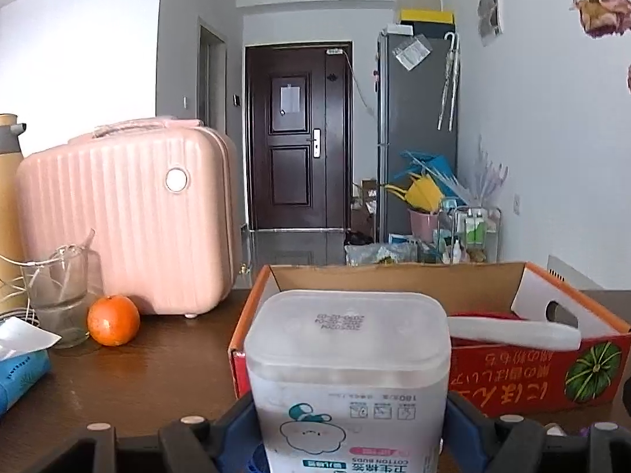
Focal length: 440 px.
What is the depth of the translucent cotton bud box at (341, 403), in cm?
13.1
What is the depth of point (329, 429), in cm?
12.6
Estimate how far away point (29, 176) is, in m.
0.44
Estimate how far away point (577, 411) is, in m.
0.33
